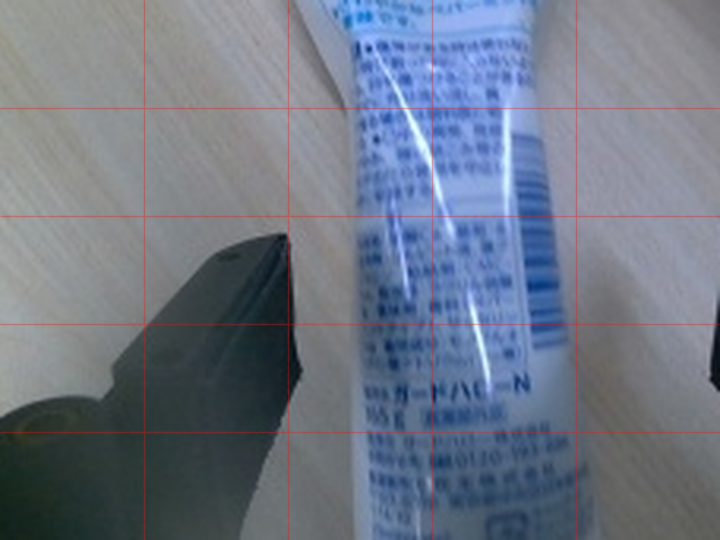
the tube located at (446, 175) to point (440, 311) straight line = 2.0 centimetres
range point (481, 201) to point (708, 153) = 6.2 centimetres
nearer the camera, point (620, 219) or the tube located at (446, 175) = The tube located at (446, 175)
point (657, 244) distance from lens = 13.0 centimetres
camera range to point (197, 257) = 14.3 centimetres
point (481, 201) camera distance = 9.8 centimetres
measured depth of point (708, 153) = 12.9 centimetres
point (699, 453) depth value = 13.0 centimetres
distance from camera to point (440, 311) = 9.6 centimetres
